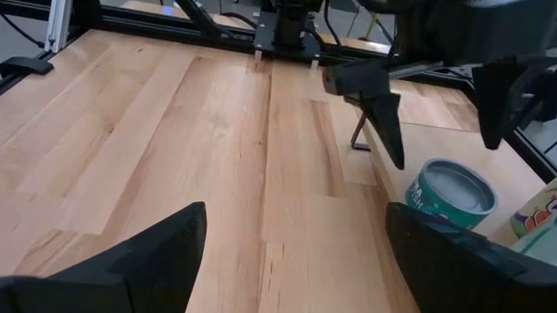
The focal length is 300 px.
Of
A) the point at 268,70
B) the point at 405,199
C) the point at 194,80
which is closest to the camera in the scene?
the point at 405,199

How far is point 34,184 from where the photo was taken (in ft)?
0.910

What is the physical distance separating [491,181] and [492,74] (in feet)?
0.434

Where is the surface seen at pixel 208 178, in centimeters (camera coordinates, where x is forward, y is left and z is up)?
(32.2, 7.5, -2.4)

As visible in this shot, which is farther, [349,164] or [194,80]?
[194,80]

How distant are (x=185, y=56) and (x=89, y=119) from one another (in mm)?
217

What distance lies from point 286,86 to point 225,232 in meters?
0.296

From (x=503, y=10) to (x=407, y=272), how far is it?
16.5 cm

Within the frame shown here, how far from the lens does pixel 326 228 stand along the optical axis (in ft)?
0.984

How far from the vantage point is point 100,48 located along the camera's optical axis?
489mm

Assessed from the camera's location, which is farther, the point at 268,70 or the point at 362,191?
the point at 268,70

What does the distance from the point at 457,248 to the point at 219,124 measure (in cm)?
35.1

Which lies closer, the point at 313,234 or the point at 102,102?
the point at 313,234

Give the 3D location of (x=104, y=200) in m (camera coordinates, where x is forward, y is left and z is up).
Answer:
(0.278, 0.163, -0.042)

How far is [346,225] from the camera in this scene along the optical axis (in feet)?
1.009

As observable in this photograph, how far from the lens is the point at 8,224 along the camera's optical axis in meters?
0.244

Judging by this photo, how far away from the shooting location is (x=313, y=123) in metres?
0.434

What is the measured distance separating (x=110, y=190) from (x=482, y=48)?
1.050 ft

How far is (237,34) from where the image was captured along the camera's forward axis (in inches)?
22.91

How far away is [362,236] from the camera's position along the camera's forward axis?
301 millimetres

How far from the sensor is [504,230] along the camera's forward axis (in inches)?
10.93

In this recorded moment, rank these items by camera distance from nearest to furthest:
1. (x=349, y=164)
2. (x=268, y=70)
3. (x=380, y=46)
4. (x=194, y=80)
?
(x=349, y=164)
(x=194, y=80)
(x=268, y=70)
(x=380, y=46)

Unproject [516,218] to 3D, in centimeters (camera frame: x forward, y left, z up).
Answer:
(28.1, -22.1, -5.8)
